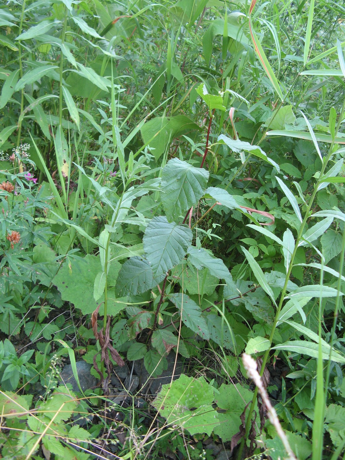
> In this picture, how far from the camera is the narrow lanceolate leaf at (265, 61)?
36.2 inches.
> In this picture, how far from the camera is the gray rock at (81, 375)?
36.6 inches.
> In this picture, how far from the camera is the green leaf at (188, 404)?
33.9 inches.
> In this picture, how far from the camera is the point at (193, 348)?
39.0 inches.
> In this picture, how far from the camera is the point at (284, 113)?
43.2 inches.
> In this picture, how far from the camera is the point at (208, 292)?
40.2 inches.
